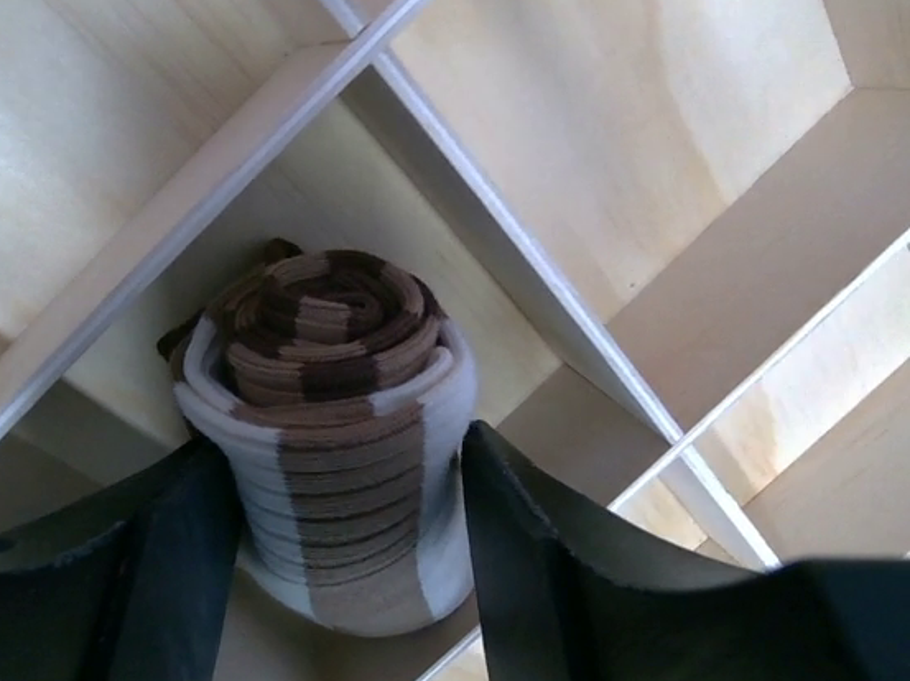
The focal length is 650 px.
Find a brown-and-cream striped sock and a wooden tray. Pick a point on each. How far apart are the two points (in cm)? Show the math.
Brown-and-cream striped sock: pixel (333, 431), depth ≈ 10.9 cm
Wooden tray: pixel (399, 102), depth ≈ 9.8 cm
Offset in the image plane ≈ 5.3 cm
Depth offset = 10.9 − 9.8 = 1.1 cm
Distance = √(offset in the image plane² + depth offset²) = √(5.3² + 1.1²) = 5.4 cm
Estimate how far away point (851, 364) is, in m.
0.218
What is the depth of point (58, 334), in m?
0.102
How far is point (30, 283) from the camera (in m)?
0.133
